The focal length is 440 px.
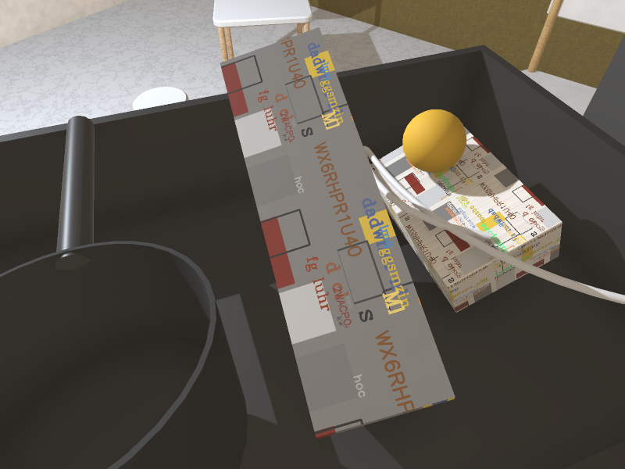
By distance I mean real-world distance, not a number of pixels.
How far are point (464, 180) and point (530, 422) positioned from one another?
0.679 ft

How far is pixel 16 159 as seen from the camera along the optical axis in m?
0.401

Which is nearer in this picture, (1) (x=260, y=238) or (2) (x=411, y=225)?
(2) (x=411, y=225)

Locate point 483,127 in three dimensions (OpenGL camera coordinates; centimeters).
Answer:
(20.5, 12.8, -52.9)

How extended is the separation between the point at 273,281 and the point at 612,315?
0.313 m

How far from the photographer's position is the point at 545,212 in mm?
359

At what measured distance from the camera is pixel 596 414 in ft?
1.119

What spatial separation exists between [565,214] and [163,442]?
16.68 inches

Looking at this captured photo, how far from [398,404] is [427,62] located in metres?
0.402

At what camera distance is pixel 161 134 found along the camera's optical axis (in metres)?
0.434

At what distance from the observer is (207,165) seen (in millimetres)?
478

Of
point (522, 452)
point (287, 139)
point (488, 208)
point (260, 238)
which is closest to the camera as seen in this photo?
point (287, 139)

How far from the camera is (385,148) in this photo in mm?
552

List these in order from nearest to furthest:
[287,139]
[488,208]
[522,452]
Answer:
[287,139] → [522,452] → [488,208]

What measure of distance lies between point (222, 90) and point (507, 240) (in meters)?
2.283

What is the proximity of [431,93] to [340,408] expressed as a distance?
0.421 metres

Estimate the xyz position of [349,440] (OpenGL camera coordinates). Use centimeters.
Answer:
(2.8, -15.4, -32.9)

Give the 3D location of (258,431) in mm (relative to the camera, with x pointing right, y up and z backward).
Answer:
(-41, -149, -334)

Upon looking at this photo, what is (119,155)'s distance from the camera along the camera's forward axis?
43.3cm

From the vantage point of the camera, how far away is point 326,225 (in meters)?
0.221

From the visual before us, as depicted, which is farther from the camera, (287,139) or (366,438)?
(366,438)

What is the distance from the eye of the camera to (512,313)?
40.2cm
